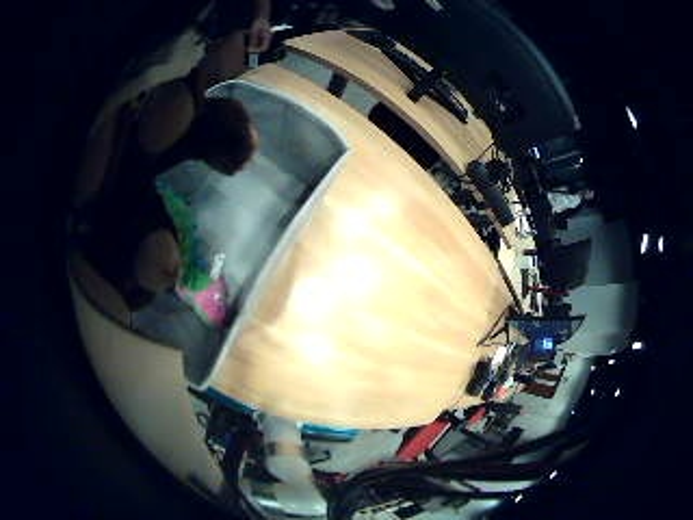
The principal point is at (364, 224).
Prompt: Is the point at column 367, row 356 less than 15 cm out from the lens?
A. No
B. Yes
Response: A

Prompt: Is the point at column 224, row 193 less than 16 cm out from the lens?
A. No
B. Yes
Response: A

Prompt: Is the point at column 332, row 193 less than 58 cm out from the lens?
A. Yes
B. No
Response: A

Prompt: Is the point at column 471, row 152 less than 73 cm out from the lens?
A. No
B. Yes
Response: B

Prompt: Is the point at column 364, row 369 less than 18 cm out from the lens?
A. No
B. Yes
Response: A

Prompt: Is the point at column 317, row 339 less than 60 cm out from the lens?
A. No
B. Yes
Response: B

